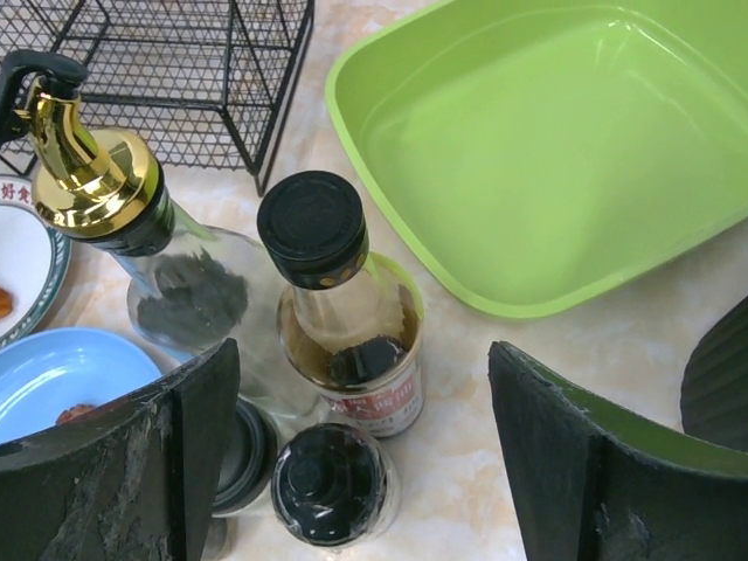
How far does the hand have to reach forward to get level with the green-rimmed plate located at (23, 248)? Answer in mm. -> About 233 millimetres
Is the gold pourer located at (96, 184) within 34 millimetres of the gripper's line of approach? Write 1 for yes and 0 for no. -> 0
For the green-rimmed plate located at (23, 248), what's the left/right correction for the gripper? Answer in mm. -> Left 311 millimetres
